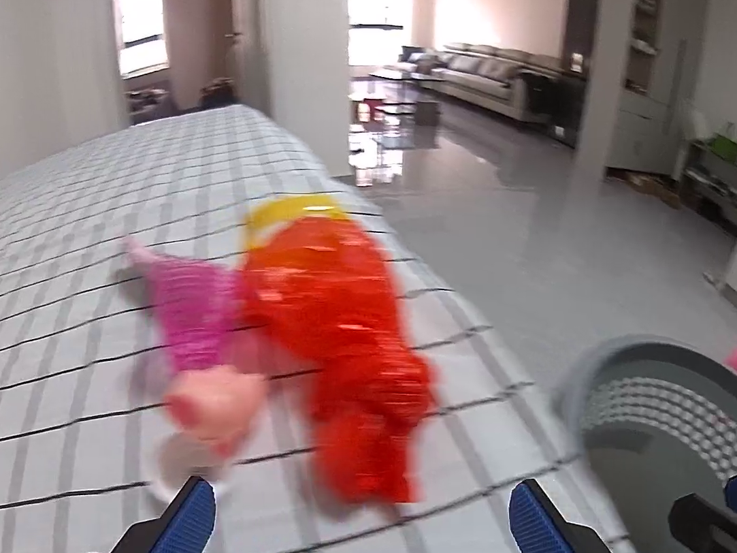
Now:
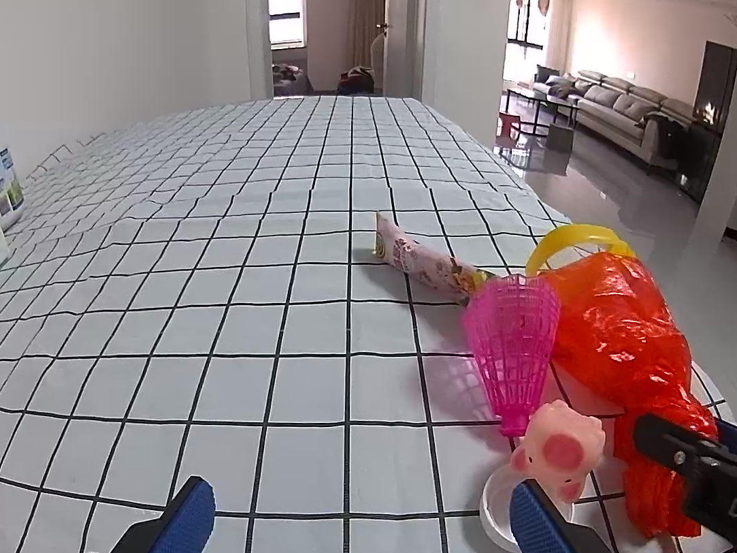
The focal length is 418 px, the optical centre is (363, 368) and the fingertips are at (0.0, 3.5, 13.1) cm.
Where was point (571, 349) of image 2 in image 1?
[272, 316]
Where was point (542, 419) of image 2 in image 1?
[174, 385]
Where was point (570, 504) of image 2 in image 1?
[230, 463]
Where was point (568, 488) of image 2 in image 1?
[213, 447]
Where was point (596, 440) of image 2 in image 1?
[230, 397]
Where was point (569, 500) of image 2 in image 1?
[225, 459]
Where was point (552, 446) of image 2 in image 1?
[175, 408]
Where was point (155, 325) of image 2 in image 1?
out of view
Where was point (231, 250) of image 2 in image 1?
[27, 297]
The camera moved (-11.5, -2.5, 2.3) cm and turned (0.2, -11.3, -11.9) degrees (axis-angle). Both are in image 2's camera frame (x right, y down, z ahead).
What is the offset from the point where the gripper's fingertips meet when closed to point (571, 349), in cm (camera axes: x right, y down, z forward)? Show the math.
Same point in image 1: (272, 316)
Lens distortion: too large to triangulate
Depth by eye: about 19.9 cm
Right of the camera: about 10.8 cm
Down from the camera: about -1.0 cm
From the fingertips = (right, down, depth) - fingertips = (10.8, -1.0, 19.9) - (0.0, 3.5, 13.1) = (10.8, -4.5, 6.8) cm
If I closed now, would that point be between the fingertips? no
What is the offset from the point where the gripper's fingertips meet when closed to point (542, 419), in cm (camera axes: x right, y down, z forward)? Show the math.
Same point in image 1: (174, 385)
Lens distortion: too large to triangulate
Depth by eye: about 14.9 cm
Right of the camera: about 6.9 cm
Down from the camera: about 2.0 cm
From the fingertips = (right, down, depth) - fingertips = (6.9, 2.0, 14.9) - (0.0, 3.5, 13.1) = (6.9, -1.5, 1.8) cm
If I closed now, would that point be between the fingertips? no
